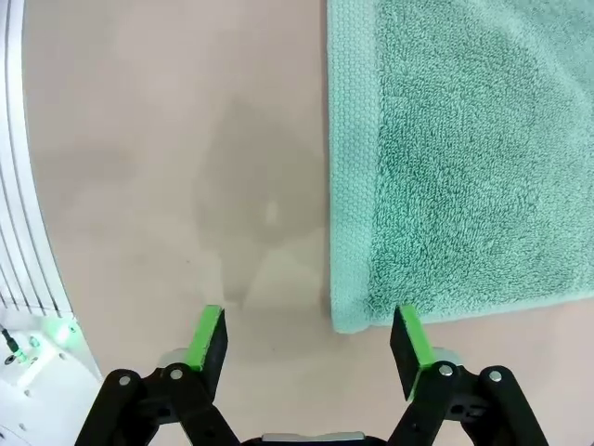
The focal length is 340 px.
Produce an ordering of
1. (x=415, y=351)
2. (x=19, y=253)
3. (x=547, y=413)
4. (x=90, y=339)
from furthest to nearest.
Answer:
(x=19, y=253) → (x=547, y=413) → (x=90, y=339) → (x=415, y=351)

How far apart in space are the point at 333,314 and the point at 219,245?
6.4 centimetres

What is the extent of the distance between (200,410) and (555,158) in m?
0.18

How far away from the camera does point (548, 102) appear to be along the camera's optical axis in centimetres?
11.8

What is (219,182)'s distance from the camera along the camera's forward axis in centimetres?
13.6

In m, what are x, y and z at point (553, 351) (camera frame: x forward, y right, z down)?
(0.178, 0.182, 0.089)

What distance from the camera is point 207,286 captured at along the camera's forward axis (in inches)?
6.10

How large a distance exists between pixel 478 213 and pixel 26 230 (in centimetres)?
42.3

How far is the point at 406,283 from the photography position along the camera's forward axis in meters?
0.15

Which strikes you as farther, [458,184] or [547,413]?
[547,413]

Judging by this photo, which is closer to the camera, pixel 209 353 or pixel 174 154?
pixel 209 353

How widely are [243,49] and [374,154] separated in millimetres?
66

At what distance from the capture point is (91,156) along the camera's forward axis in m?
0.13

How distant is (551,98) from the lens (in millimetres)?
117

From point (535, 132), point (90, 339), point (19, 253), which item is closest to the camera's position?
point (535, 132)

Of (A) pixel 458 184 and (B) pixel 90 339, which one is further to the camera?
(B) pixel 90 339

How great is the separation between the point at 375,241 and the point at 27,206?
0.36 m

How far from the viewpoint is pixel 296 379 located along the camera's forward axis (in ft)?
0.59

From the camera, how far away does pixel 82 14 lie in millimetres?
105

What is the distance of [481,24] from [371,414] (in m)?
0.23

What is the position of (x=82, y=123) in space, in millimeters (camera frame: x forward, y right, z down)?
(125, -97, -47)

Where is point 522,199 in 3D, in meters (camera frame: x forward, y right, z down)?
(0.136, 0.108, -0.013)

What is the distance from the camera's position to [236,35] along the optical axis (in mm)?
113
